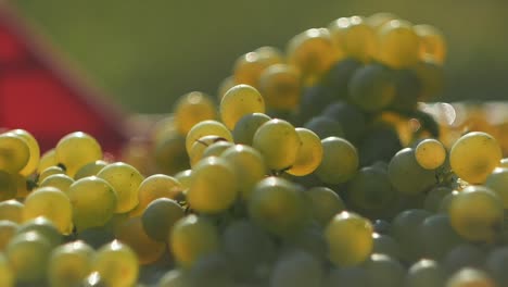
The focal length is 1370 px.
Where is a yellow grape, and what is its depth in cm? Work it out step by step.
Position in the image: (212, 186)
Opposite edges: (204, 212), (220, 158)
Span in pixels = √((220 − 204)² + (212 − 158)²) = 56 px
True span ≈ 1.3 cm
Distance from the camera = focal length × true span ÷ span in pixels = 1370 × 1.3 ÷ 56 = 31.8 cm
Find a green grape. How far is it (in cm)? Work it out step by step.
Position in the image: (278, 207)
Opposite edges: (254, 187), (304, 225)
Span in pixels = √((304 − 254)² + (225 − 187)²) = 63 px
True span ≈ 1.5 cm
Distance from the camera = focal length × true span ÷ span in pixels = 1370 × 1.5 ÷ 63 = 32.6 cm
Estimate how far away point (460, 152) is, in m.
0.360
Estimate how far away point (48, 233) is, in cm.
32.7
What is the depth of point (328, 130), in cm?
39.8
